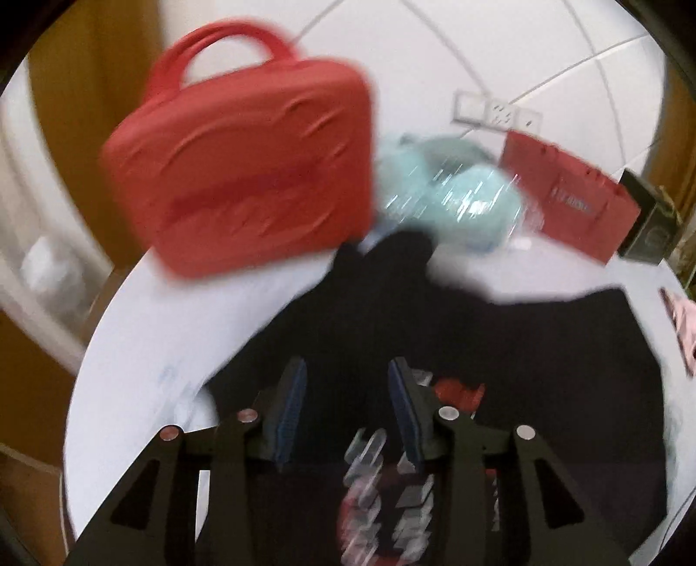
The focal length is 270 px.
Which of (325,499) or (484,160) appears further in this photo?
(484,160)

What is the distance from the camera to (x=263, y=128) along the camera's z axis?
0.630 feet

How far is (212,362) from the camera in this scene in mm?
241

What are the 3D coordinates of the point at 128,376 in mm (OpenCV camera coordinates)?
(-252, 94, 225)

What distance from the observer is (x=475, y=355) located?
0.229 m

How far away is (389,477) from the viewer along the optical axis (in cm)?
17.4

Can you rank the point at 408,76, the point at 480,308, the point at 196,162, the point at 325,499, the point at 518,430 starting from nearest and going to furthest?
1. the point at 518,430
2. the point at 325,499
3. the point at 196,162
4. the point at 480,308
5. the point at 408,76

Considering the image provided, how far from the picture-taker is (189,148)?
181 millimetres

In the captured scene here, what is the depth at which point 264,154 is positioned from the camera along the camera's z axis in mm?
211

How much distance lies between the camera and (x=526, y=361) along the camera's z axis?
220mm

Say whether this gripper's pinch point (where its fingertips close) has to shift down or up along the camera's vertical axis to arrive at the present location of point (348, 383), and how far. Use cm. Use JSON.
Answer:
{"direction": "down", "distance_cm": 3.9}

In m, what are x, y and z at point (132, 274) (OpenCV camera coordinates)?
(-0.339, -0.034, 0.327)

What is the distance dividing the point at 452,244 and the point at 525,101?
1.644 feet

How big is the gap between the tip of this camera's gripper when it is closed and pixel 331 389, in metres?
0.096

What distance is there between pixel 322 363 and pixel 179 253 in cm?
20.5

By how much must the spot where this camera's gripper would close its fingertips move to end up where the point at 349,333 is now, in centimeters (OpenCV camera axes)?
(0.4, -0.1, 10.8)

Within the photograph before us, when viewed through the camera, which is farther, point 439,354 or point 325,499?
point 439,354

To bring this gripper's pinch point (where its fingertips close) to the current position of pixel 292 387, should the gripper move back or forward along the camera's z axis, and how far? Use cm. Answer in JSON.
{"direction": "back", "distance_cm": 3.3}

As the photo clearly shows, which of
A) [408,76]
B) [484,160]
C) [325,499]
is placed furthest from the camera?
[408,76]

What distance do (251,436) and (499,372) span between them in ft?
0.752

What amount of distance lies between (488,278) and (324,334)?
21.1 cm

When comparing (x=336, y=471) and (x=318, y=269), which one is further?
(x=318, y=269)

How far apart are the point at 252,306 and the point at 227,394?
103 mm

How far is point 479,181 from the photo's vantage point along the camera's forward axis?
0.277 meters

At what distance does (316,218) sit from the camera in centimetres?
28.3

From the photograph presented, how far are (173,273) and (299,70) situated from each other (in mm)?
266

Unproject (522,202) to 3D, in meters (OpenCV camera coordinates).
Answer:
(0.231, -0.122, 0.281)
